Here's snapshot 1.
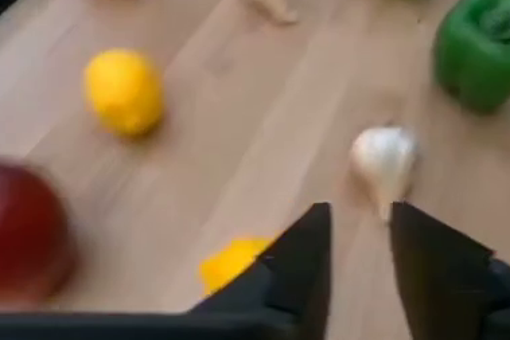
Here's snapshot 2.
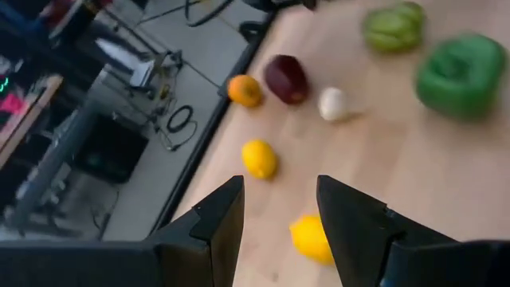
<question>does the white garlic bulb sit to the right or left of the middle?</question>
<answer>Right</answer>
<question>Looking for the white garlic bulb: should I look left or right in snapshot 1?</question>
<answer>Right</answer>
